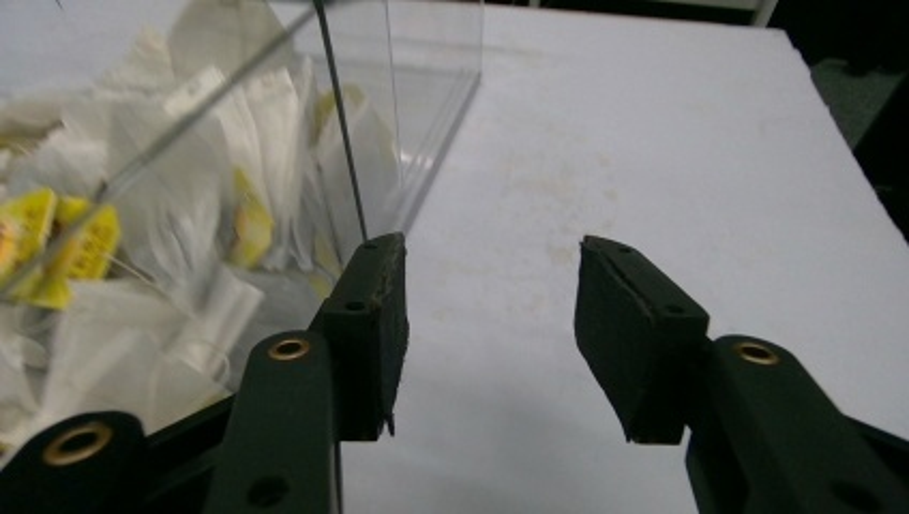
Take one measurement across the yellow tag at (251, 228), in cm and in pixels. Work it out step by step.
True size ≈ 2.2 cm
Edges: (250, 267), (254, 188)
Size in pixels = √((254 − 250)² + (267 − 188)²) = 79 px
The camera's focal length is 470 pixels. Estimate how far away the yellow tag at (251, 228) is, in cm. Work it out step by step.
Distance from the camera = focal length × true size / size in pixels = 470 × 2.2 / 79 = 13.1 cm
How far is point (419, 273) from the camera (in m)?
0.192
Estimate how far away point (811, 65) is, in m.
1.661
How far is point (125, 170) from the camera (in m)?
0.117
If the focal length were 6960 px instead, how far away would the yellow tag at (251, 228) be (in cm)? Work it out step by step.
Distance from the camera = focal length × true size / size in pixels = 6960 × 2.2 / 79 = 193.8 cm
